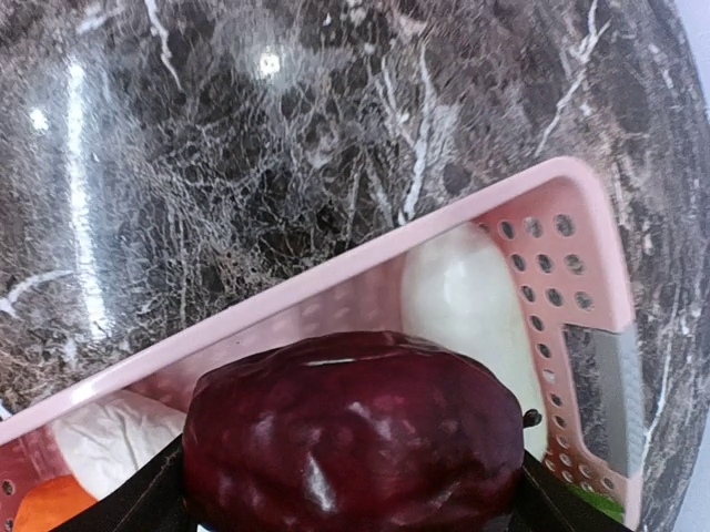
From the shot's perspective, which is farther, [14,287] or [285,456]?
[14,287]

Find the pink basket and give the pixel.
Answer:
(333, 277)

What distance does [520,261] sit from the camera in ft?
0.47

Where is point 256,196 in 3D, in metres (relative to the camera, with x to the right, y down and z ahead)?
(-0.038, -0.030, 0.160)

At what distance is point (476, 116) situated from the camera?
7.06 inches

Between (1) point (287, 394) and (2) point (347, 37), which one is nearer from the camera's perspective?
(1) point (287, 394)

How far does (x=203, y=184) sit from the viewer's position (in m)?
0.15

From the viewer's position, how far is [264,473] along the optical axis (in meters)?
0.06

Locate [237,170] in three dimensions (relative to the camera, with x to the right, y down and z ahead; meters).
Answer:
(-0.046, -0.042, 0.157)

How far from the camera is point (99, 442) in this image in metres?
0.11

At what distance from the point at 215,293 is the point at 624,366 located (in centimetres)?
16.8

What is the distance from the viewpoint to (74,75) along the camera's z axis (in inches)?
5.34

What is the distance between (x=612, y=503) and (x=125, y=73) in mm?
314

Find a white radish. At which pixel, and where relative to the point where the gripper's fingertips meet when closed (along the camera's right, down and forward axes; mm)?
[466, 299], offset (42, -40, 35)

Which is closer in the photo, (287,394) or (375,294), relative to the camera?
(287,394)

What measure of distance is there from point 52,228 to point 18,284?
35 mm

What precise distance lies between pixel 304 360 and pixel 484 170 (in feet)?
0.49

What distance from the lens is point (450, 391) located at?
67mm

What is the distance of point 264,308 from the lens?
0.268 ft
